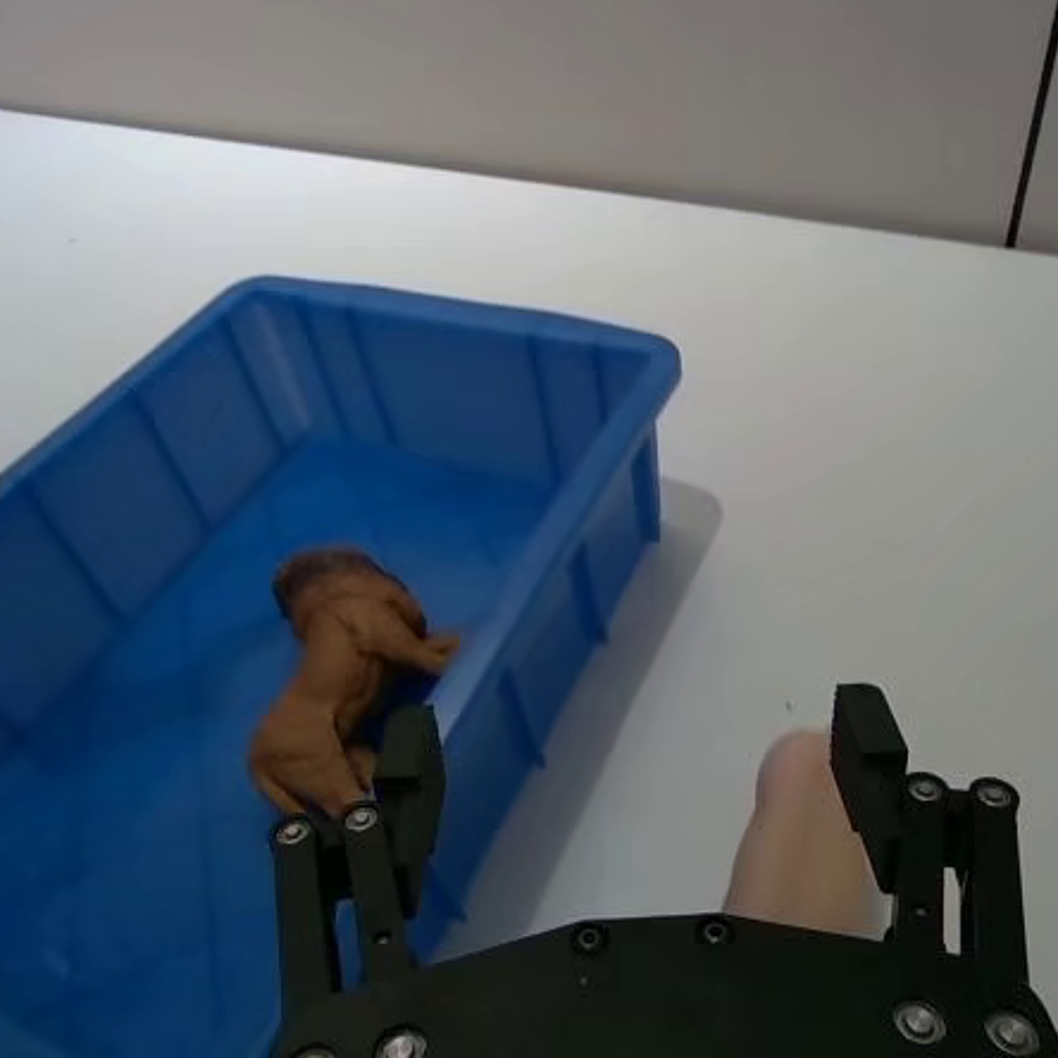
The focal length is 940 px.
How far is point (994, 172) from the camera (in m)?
0.44
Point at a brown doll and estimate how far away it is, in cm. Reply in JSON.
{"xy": [339, 666], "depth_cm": 27.0}
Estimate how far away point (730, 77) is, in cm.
46.8
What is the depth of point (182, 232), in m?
0.55
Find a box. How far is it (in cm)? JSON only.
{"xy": [568, 353], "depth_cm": 31.1}
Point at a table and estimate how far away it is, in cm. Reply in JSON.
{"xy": [1042, 513], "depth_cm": 32.8}
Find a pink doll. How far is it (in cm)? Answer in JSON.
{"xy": [785, 830], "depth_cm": 20.2}
